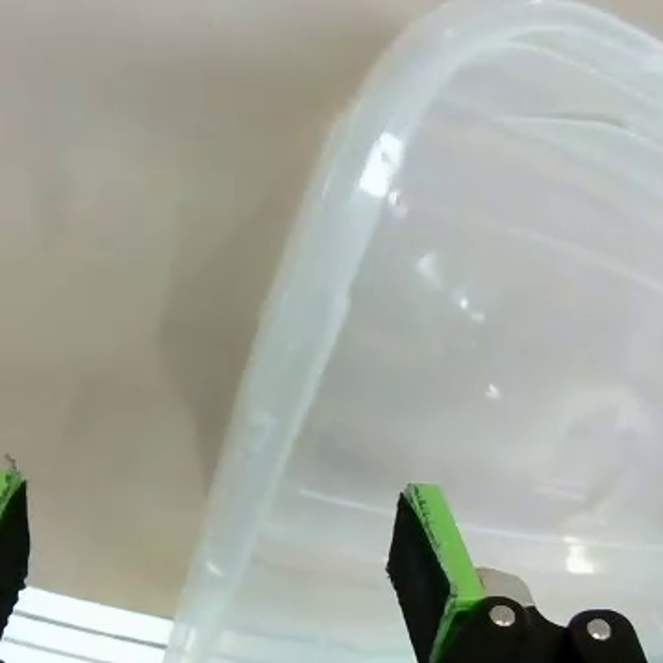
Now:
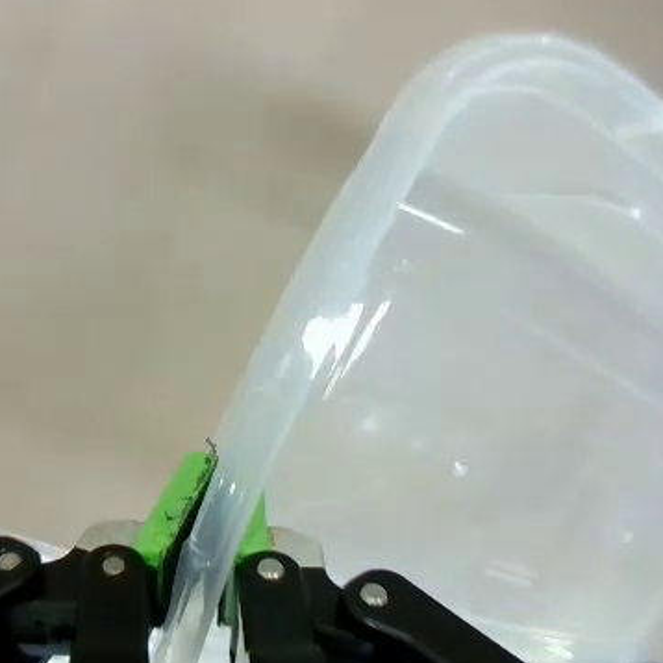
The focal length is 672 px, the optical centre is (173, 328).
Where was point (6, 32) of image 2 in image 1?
out of view
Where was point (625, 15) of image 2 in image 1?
out of view
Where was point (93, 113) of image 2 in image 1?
out of view
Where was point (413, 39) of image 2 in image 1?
out of view
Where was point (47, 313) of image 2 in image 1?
out of view
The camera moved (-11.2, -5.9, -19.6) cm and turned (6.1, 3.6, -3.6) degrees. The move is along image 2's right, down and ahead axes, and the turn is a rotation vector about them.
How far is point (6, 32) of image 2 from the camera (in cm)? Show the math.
Match in image 1: out of view, so can't triangulate
Depth: about 33.6 cm
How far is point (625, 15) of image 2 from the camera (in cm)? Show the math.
Match in image 1: out of view, so can't triangulate
Depth: about 34.5 cm
